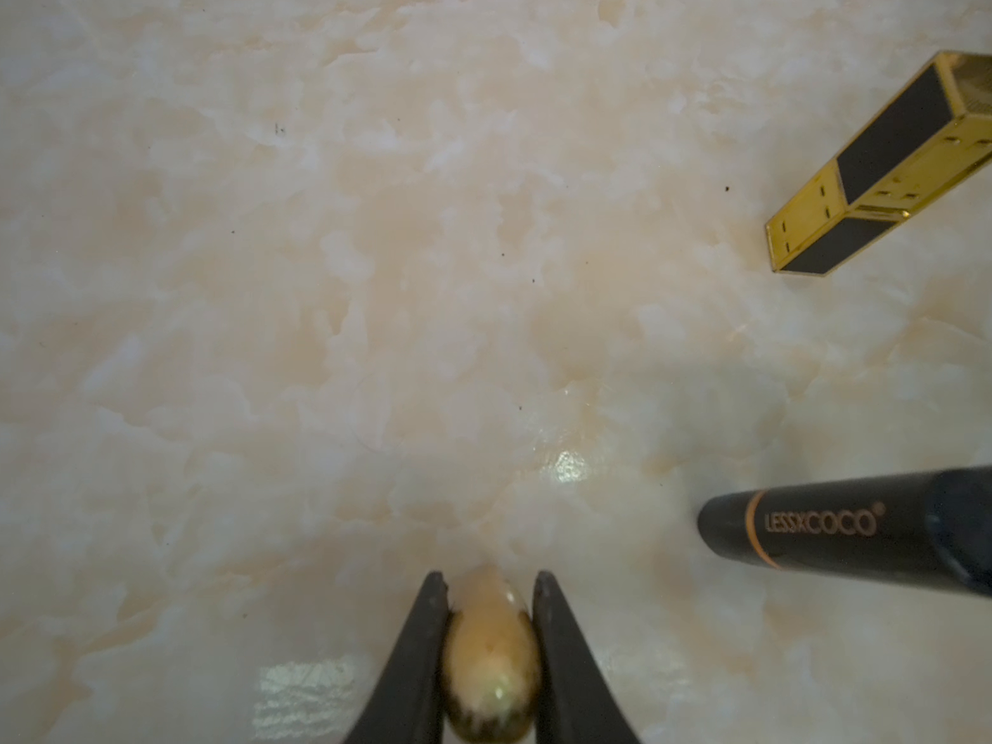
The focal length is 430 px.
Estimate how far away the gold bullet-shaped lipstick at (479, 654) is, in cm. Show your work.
Actual span ≈ 1.6 cm
Edges: (442, 654), (539, 654)
Apparent span = 539 − 442 = 97 px
Distance = focal length × actual span ÷ apparent span = 430 × 1.6 ÷ 97 = 7.1 cm
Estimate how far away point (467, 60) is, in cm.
20.8
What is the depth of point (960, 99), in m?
0.111
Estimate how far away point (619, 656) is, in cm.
13.3
